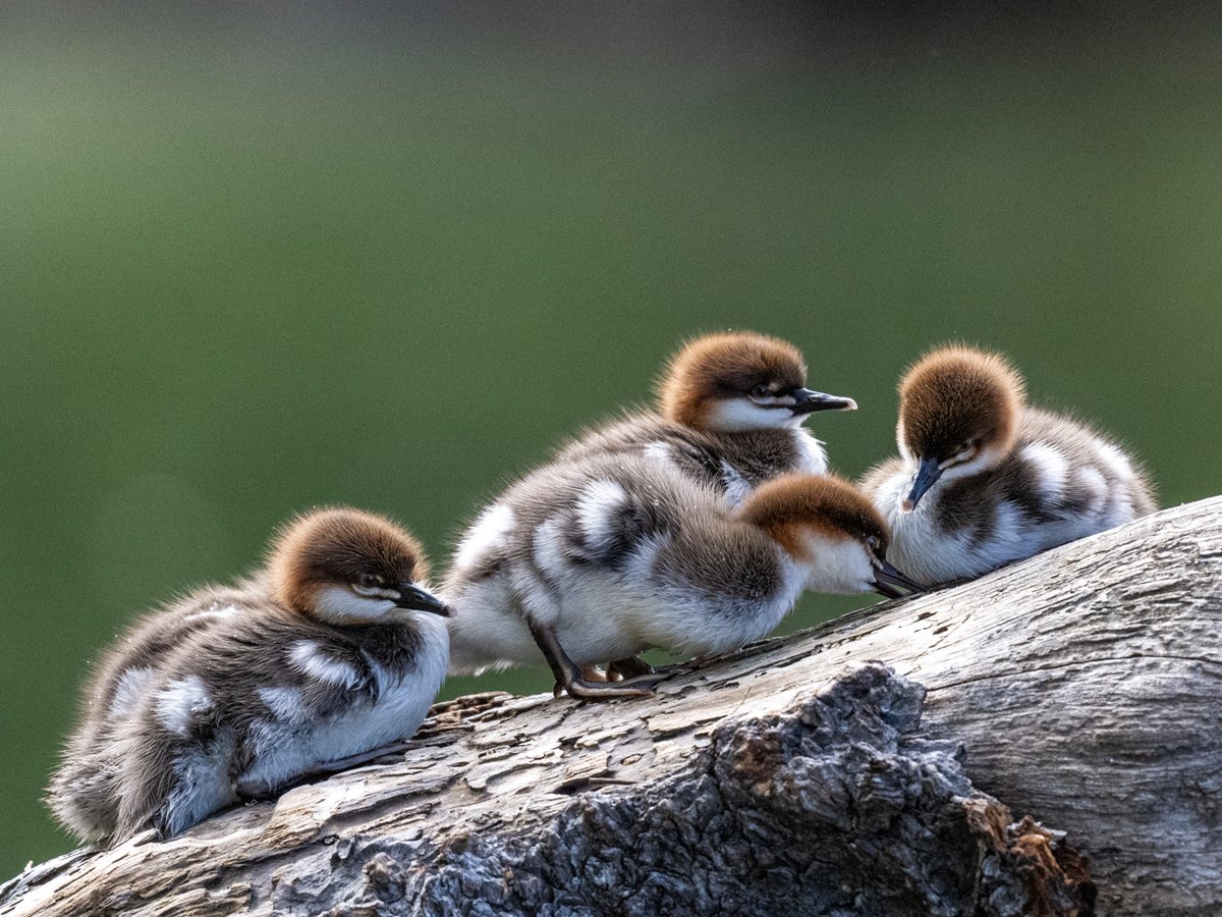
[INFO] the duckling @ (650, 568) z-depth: 0.517 m
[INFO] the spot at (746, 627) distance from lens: 0.522 m
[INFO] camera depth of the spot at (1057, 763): 0.445 m
